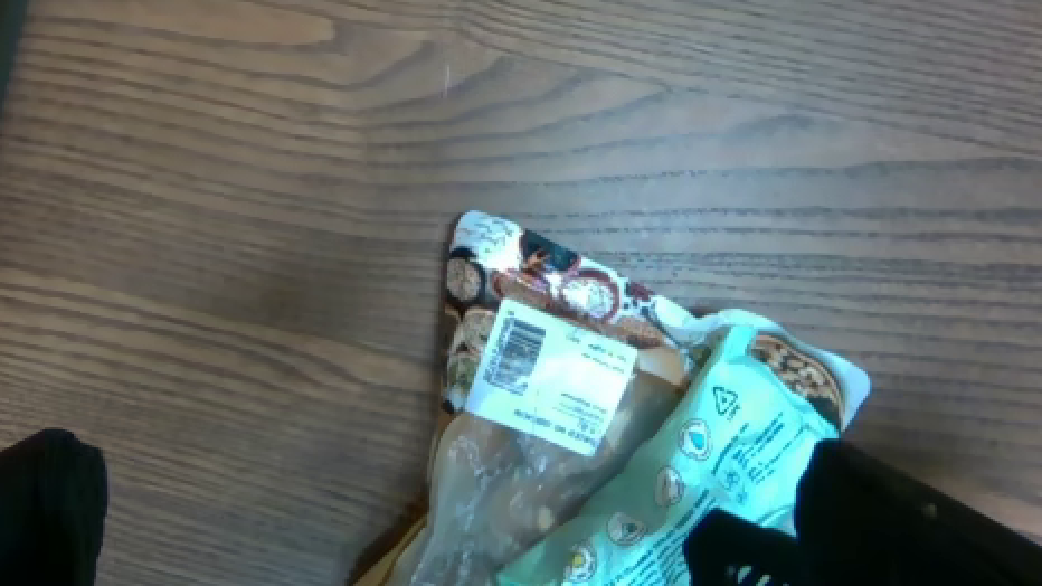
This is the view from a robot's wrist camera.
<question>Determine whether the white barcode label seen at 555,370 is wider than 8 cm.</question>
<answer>no</answer>
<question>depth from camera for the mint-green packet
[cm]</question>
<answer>22.8</answer>
